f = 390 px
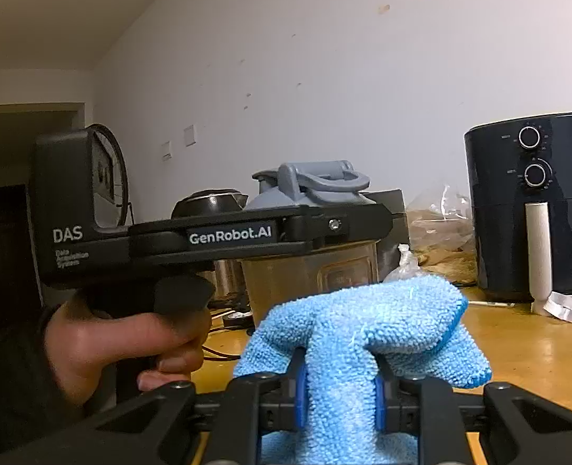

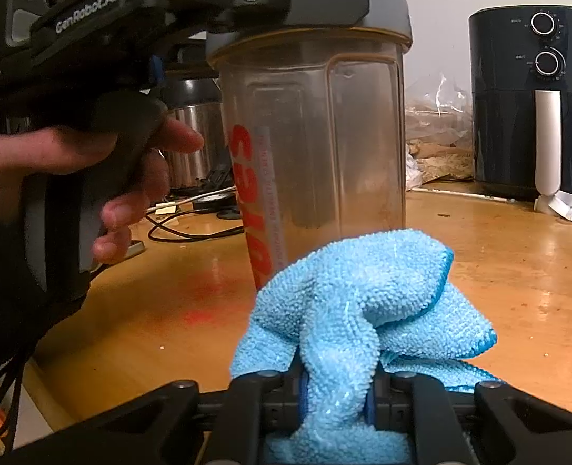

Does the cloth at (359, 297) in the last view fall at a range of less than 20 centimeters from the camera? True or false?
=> True
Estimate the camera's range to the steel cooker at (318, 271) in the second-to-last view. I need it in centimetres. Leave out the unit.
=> 20.7
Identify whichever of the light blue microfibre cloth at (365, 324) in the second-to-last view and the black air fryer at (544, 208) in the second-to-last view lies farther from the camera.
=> black air fryer
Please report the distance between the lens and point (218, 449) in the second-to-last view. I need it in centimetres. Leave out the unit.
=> 6.2
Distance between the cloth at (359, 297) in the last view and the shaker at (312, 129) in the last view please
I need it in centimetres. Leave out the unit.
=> 7.1
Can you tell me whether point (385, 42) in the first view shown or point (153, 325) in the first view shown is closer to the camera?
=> point (153, 325) in the first view shown
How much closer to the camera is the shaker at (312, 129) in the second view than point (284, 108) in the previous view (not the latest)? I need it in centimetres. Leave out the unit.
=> 122.1
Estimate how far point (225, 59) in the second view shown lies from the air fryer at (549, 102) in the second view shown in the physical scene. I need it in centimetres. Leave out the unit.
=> 41.3
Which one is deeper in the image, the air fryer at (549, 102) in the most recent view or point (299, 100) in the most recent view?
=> air fryer at (549, 102) in the most recent view
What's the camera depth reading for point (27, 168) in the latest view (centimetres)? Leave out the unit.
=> 15.0
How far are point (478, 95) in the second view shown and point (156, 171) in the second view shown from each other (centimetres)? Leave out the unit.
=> 50.5
